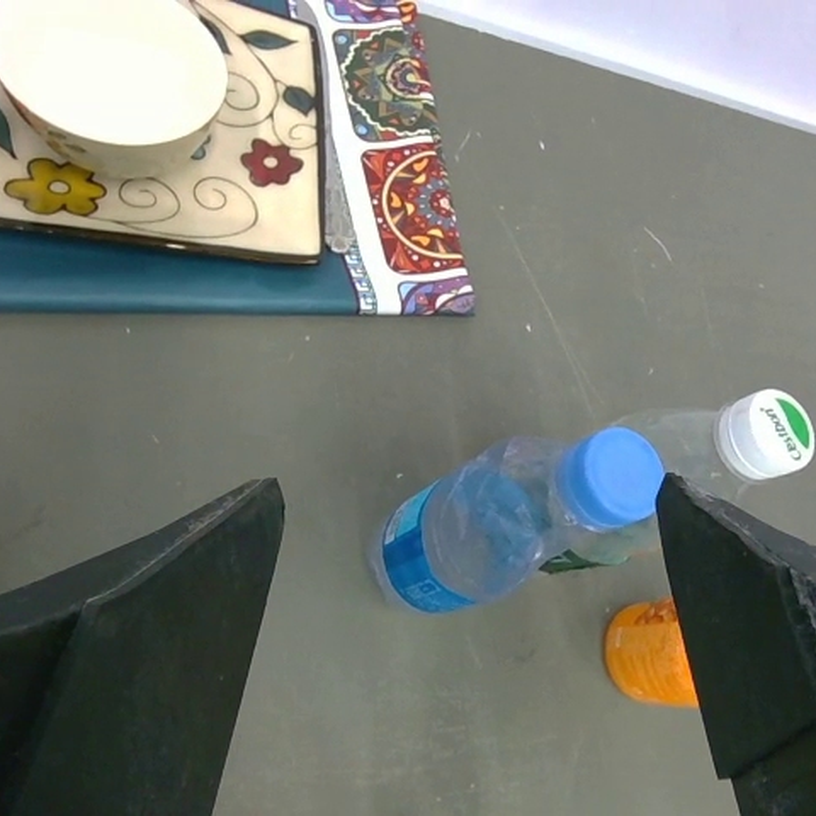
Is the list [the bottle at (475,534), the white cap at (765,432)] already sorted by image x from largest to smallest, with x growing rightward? no
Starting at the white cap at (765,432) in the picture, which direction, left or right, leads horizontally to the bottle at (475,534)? left
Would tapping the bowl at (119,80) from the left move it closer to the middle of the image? yes
